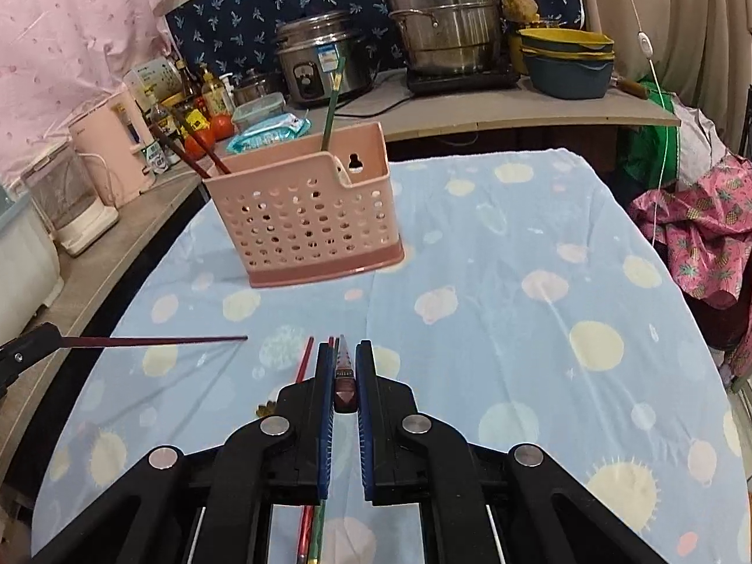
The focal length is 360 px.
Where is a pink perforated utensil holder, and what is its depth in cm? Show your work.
Pixel: (303, 217)
Endpoints: (226, 227), (391, 191)
Span in pixels = sqrt((391 - 226)**2 + (227 - 191)**2) = 169 px
Real span ~ 18.0 cm
Depth = focal length * real span / span in pixels = 360 * 18.0 / 169 = 38.3 cm
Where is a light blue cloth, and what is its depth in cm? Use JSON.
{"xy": [530, 316], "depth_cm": 29.6}
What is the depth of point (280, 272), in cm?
41.0
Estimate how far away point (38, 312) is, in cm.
45.4
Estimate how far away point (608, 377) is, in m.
0.23
